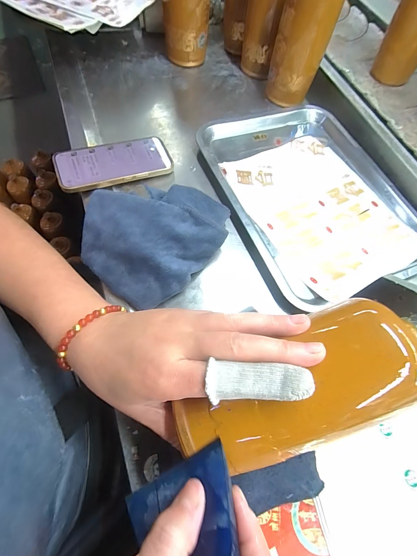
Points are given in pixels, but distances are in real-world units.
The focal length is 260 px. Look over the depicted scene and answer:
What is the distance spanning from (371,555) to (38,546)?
265 millimetres

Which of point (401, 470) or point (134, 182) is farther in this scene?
point (134, 182)

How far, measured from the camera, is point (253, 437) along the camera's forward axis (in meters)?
0.155

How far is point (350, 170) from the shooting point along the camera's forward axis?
1.460ft

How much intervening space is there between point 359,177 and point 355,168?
0.84 inches

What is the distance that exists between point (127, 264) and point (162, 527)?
23.9cm

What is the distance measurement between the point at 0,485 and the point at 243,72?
0.700 metres

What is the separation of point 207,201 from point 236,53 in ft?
1.449

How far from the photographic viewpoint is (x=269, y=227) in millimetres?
377

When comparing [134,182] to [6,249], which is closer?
[6,249]

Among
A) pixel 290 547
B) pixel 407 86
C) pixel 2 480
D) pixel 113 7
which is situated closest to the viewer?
pixel 2 480

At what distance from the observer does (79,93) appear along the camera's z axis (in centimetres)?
48.6

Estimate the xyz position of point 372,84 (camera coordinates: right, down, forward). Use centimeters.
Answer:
(32.5, -38.1, 53.2)

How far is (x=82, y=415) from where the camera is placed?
0.836 feet

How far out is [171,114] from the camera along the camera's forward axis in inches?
19.07

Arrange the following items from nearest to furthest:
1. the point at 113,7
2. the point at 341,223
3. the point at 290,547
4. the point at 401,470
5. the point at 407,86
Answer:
the point at 290,547, the point at 401,470, the point at 341,223, the point at 113,7, the point at 407,86

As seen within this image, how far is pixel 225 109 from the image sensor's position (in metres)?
0.501

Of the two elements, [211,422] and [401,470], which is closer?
[211,422]

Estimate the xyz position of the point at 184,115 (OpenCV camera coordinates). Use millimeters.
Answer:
(-42, -286, 484)

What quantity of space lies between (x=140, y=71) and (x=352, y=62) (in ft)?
1.453

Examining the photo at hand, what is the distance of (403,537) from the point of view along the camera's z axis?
216 mm

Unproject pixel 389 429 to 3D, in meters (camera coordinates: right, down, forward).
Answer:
(0.188, 0.158, 0.256)

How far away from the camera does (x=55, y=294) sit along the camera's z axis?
0.216 meters
